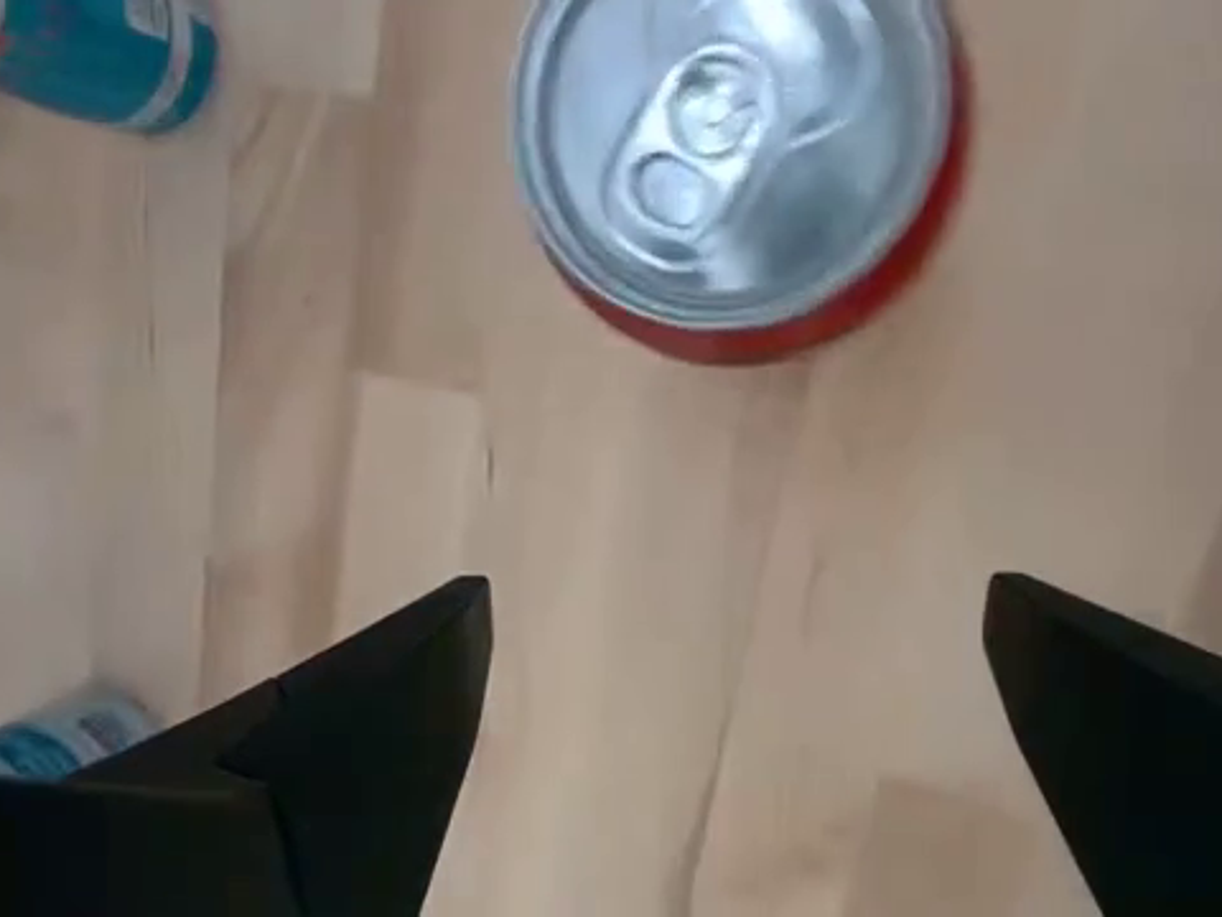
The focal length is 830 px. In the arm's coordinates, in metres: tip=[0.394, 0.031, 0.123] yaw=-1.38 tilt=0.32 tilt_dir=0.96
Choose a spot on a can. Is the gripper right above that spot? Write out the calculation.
Can: at (108, 62)
Spot straight below the gripper: (810, 472)
Offset right in the picture ≈ -0.177 m
Offset up in the picture ≈ 0.107 m
Picture right, in the arm's axes = (cos(yaw), sin(yaw)) = (cos(-1.38), sin(-1.38)) = (0.190, -0.982)
Picture up, in the arm's axes = (-sin(yaw), cos(yaw)) = (0.982, 0.190)
Move = offset right × picture right + offset up × picture up = -0.177 × (0.190, -0.982) + 0.107 × (0.982, 0.190) = (0.071, 0.194) m
Target = tip + move = (0.394, 0.031) + (0.071, 0.194) = (0.465, 0.225) m
Distance to move = √(0.071² + 0.194²) = 0.207 m
Lined up (within 0.02 m)? 0.207 ≥ 0.02, so no
